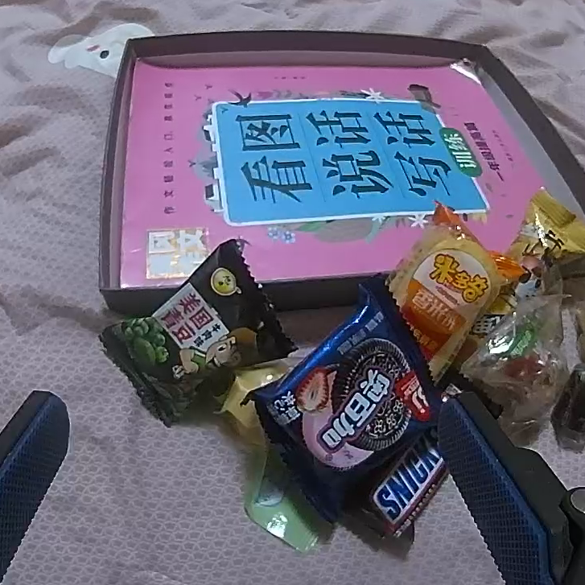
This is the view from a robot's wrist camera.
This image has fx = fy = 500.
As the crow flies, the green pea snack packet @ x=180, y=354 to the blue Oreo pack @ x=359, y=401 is 7.2 cm.
